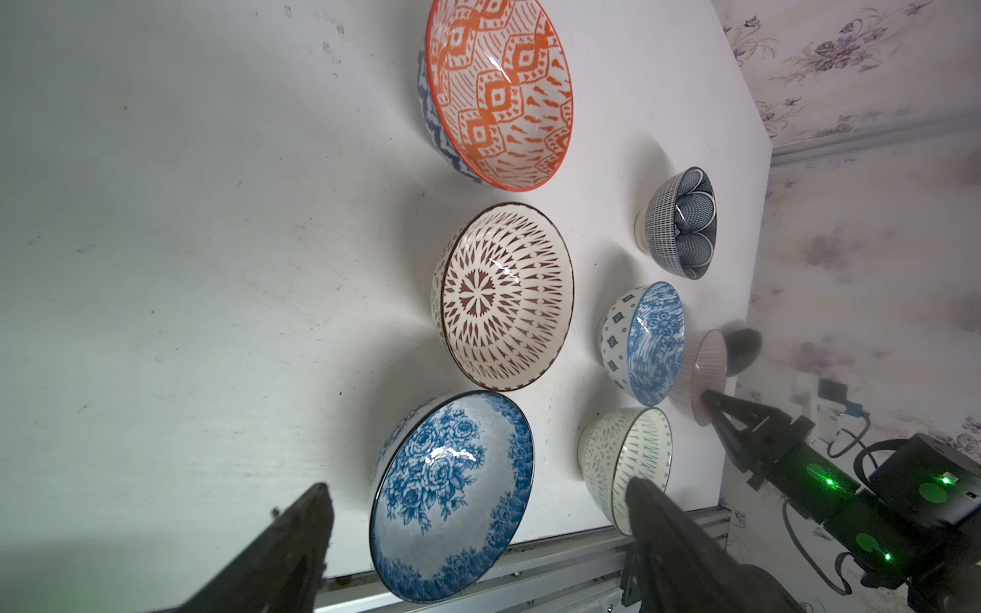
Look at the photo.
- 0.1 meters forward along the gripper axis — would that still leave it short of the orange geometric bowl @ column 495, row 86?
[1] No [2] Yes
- [2]
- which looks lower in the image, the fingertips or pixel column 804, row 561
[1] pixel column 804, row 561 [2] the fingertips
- [1]
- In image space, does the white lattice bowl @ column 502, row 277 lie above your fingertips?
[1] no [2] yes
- [2]
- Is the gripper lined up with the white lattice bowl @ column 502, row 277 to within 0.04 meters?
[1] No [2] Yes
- [2]
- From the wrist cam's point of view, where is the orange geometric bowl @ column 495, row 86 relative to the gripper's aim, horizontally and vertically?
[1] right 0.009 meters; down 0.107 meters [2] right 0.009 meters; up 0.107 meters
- [2]
